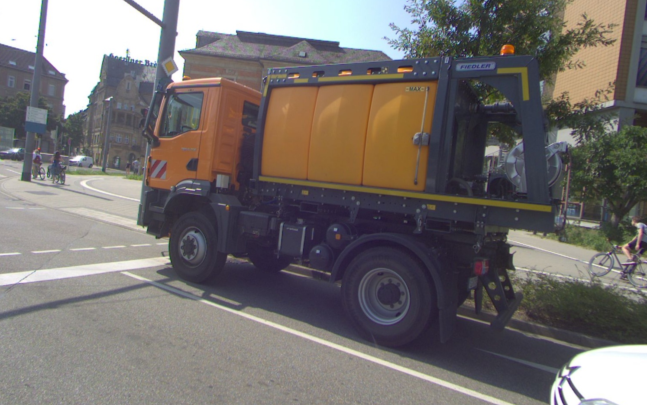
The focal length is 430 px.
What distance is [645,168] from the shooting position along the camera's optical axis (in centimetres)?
2091

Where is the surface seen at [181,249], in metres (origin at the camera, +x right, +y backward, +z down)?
(-2.19, -6.41, 0.69)

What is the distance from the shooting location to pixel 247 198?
7020 mm

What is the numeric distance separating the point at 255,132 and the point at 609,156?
21.9 meters

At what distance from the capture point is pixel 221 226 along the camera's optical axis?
5865mm

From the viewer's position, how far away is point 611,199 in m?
23.8

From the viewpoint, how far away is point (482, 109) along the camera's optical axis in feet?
20.1

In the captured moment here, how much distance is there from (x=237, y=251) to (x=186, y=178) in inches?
53.8

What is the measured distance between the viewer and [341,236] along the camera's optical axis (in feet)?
16.8

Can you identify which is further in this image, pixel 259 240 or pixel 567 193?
pixel 259 240

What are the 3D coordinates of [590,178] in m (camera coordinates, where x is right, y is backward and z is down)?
(13.63, -23.13, -1.19)

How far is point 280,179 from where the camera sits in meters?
5.47

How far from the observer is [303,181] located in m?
5.31

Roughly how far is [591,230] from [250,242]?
2229 centimetres

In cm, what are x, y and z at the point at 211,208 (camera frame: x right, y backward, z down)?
(-184, -691, 10)

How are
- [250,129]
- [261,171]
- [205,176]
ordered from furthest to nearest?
[250,129] → [205,176] → [261,171]

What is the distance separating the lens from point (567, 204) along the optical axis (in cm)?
437

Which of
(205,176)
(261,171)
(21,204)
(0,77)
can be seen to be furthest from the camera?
(0,77)

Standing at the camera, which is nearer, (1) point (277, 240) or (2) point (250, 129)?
(1) point (277, 240)

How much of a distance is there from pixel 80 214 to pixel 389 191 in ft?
36.5

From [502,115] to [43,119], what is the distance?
23.4m

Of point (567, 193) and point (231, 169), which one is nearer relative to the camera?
point (567, 193)

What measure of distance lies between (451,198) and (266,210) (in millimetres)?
2616
